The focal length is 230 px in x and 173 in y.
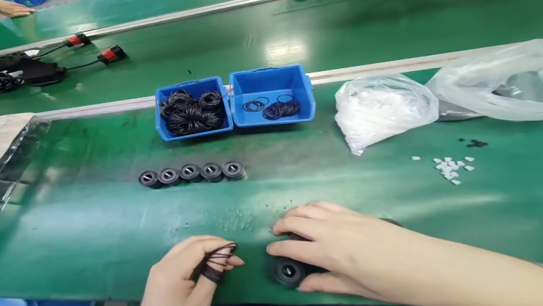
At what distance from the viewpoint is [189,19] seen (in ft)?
1.886

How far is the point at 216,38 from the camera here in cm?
57.5

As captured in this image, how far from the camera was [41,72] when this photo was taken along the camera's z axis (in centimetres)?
43.5

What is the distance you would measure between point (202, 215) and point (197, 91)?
26.5 cm

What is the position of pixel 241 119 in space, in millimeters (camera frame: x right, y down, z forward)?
(-53, -77, 400)

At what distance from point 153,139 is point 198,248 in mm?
255

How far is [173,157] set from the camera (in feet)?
1.211

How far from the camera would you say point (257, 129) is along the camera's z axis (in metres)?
0.393

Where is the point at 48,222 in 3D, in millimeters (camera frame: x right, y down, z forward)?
(-355, 153, 313)

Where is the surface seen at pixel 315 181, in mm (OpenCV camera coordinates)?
(56, 52, 356)

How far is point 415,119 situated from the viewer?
323 mm

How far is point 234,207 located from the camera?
13.16 inches

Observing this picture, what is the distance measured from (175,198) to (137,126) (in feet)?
0.676

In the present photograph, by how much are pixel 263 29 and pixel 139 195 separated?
0.627m

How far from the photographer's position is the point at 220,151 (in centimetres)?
37.7

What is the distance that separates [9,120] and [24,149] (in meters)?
0.085

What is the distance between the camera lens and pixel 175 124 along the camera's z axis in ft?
1.111

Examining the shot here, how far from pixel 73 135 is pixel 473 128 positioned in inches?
26.84
